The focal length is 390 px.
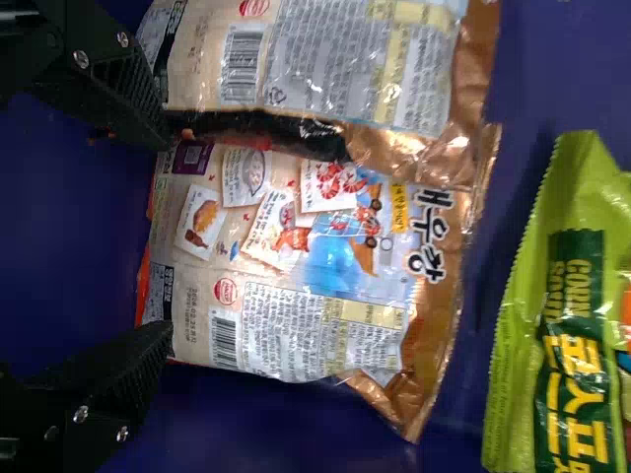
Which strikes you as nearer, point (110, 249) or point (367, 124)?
point (367, 124)

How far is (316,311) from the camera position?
7.88 inches

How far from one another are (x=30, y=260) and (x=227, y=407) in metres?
0.14

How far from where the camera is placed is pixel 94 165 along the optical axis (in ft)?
0.77

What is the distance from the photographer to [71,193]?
0.23m

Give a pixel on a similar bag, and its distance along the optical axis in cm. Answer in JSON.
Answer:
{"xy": [325, 59], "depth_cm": 17.8}

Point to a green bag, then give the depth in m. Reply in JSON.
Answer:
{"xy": [582, 296], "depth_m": 0.163}

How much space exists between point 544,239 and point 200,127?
0.589 ft

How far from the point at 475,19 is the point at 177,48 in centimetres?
14.9

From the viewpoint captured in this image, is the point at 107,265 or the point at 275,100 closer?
the point at 275,100

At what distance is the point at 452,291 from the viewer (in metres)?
0.20

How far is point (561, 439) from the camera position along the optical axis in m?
0.17

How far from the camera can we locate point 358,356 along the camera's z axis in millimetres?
193

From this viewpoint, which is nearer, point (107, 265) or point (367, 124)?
point (367, 124)

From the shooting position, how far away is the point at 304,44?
0.595ft

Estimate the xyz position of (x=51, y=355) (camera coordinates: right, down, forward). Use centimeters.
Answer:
(-15.9, 7.2, 22.8)

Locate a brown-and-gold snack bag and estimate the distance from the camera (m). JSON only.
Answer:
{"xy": [296, 256], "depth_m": 0.206}

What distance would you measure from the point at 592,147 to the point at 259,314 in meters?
0.18

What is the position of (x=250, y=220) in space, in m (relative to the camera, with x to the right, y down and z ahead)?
(-0.038, -0.008, 0.217)

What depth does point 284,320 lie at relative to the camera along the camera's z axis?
8.08 inches
